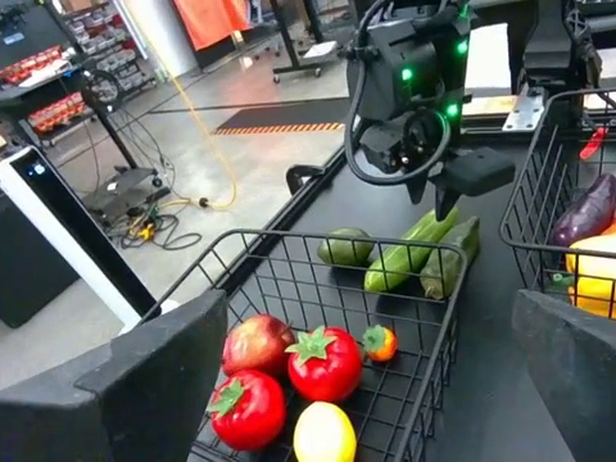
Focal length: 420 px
**Question:** What's the camera depth reading for the surface at (285, 71) (meters)? Tell me briefly.
**Answer:** That's 4.59 m.

**Question:** Report the depth value at the surface at (58, 272). I need it in meters. Tell me briefly.
**Answer:** 2.65 m or so.

**Question:** How much larger is the depth of the surface at (558, 64) than that of the surface at (524, 438) (meters)? Tell me briefly.
**Answer:** Close to 0.21 m.

**Question:** Estimate depth: the surface at (200, 114). I need it in meters. Tell me briefly.
**Answer:** 4.57 m.

**Question:** the surface at (244, 42) further from lens than the surface at (203, 153)
(Y/N)
**Answer:** Y

**Question:** In three-dimensional space, how far apart are the surface at (244, 42) and the surface at (285, 71) (meters)? Tell me briefly.
**Answer:** My estimate is 1.99 m.

